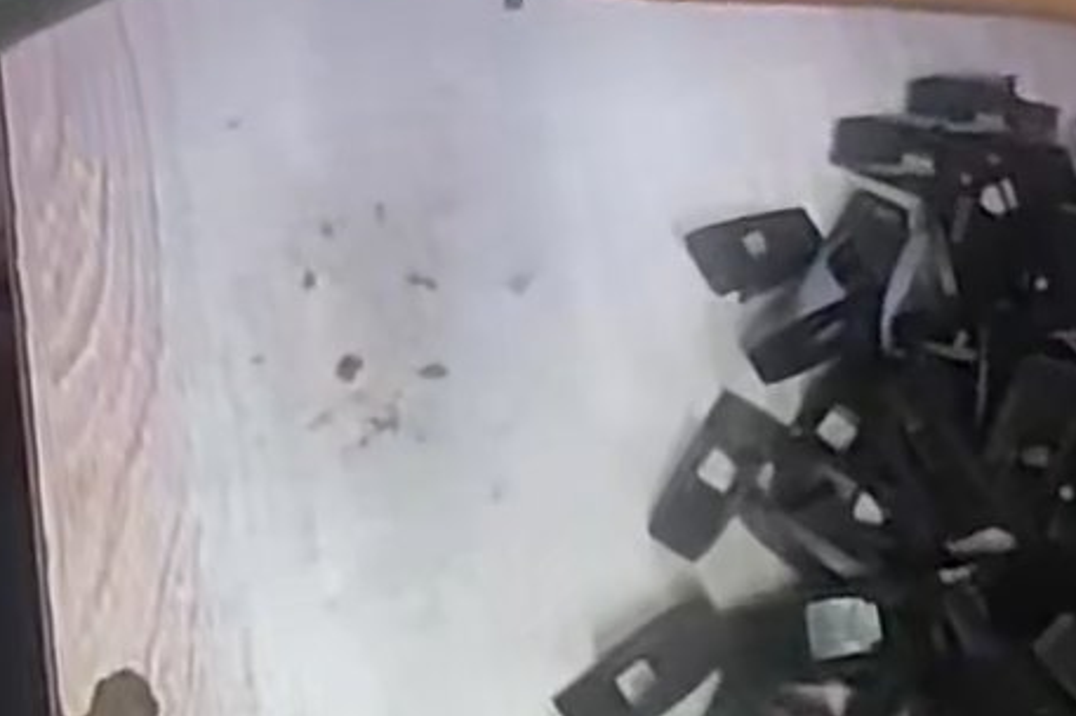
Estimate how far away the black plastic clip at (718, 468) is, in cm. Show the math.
Edges: (763, 409), (667, 553)
Real span ≈ 4.2 cm
Apparent span = sqrt((763 - 667)^2 + (553 - 409)^2) = 173 px
Focal length ≈ 1600 px
Distance = focal length * real span / apparent span = 1600 * 4.2 / 173 = 38.8 cm
